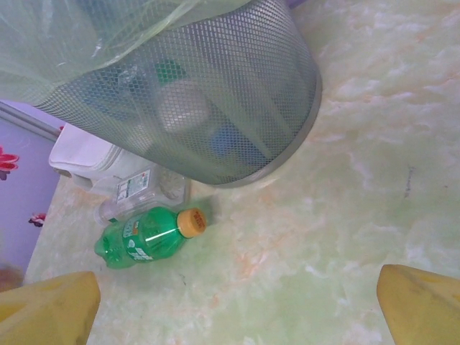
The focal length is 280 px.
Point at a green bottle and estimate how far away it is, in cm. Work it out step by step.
Location: (151, 236)
Edges: (142, 214), (159, 258)
Apparent span = sqrt((159 - 142)^2 + (258 - 214)^2) = 47 px
True span ≈ 5.5 cm
Depth = focal length * true span / apparent span = 280 * 5.5 / 47 = 32.8 cm
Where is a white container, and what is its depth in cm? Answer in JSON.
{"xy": [96, 163], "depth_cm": 37.6}
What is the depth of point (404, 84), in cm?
25.7
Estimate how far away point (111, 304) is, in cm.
38.5
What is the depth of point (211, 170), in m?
0.296
